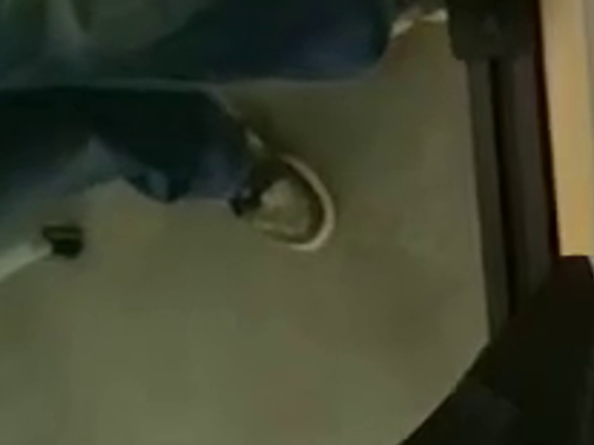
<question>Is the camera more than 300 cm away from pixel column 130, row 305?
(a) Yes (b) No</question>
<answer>b</answer>
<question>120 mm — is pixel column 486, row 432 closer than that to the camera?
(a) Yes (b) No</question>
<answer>a</answer>
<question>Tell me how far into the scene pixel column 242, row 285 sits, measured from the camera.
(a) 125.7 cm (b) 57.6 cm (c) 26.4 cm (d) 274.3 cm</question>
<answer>a</answer>
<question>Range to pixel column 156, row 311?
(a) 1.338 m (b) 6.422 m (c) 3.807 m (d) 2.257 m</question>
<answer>a</answer>
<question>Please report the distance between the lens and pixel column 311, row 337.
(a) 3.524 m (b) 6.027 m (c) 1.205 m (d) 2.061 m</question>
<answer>c</answer>
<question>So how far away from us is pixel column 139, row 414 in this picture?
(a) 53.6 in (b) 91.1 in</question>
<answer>a</answer>
